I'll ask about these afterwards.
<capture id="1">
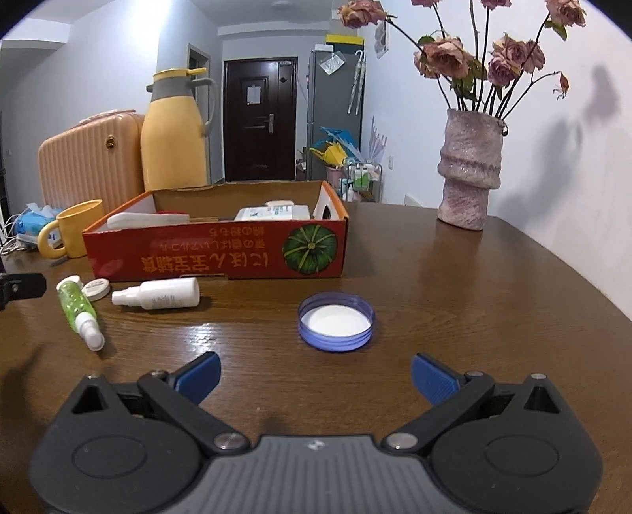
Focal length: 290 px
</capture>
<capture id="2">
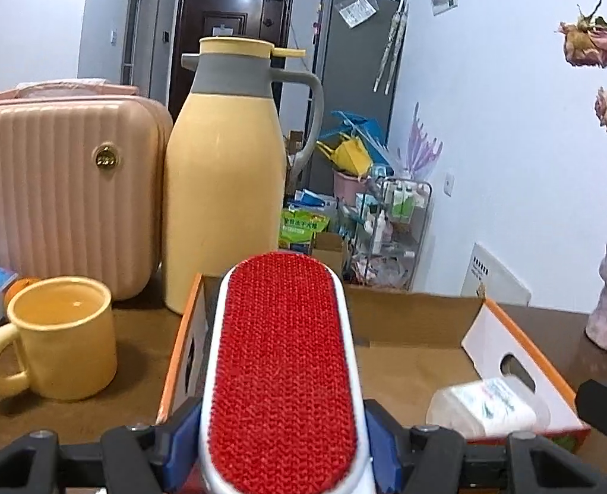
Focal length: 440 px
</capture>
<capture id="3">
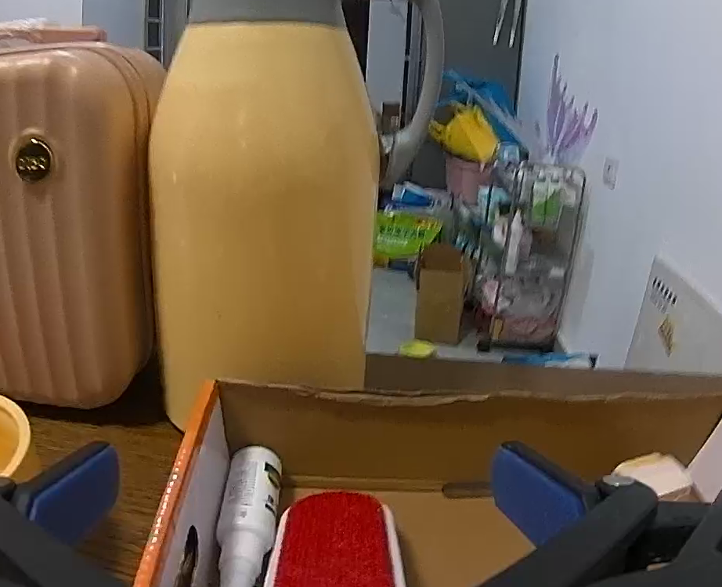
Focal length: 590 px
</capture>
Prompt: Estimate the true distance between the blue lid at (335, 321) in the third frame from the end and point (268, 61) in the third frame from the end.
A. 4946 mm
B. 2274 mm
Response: A

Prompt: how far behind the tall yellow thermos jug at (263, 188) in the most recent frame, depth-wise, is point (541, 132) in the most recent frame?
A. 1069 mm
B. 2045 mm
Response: B

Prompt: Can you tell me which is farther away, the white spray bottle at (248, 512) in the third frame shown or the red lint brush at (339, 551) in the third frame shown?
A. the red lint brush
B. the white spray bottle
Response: B

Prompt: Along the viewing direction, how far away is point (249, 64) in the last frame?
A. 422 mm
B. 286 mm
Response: B

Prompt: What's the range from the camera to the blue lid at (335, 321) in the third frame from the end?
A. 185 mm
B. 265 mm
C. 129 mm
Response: B

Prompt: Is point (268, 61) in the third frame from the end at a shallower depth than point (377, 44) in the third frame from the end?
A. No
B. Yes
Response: A

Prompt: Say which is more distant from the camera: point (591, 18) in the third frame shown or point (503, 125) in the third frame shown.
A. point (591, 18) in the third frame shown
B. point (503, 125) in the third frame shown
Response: B

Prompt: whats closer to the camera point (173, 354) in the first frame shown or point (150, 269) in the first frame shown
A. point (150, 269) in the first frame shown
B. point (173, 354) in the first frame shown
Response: B

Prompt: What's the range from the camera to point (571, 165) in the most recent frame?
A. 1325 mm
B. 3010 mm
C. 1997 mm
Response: C

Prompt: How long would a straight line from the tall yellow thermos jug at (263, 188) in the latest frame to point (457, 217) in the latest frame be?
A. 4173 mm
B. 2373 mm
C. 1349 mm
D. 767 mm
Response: B

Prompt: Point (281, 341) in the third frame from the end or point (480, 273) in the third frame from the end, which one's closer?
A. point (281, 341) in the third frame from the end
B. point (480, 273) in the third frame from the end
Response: A

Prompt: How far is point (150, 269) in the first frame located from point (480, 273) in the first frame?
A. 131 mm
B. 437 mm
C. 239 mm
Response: B

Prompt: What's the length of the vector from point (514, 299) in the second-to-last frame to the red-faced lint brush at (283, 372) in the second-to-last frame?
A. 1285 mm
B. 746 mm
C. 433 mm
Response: A

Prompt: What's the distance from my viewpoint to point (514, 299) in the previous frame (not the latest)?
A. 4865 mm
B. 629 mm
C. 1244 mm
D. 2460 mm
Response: C

